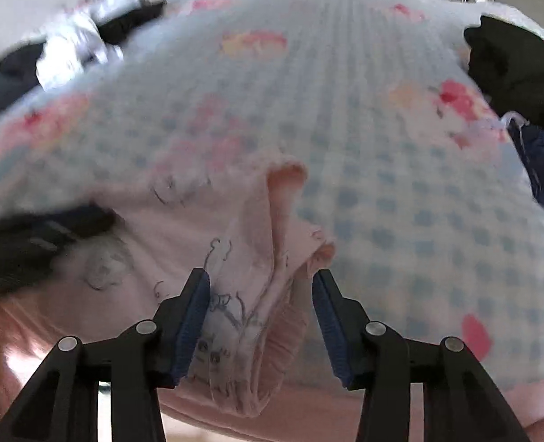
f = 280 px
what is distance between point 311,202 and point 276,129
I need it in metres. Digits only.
0.084

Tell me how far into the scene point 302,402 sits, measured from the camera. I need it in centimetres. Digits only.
12.9

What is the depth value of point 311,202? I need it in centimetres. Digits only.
18.9

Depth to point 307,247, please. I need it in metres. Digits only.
0.128

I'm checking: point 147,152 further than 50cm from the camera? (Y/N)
N

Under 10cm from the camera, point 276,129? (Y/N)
N

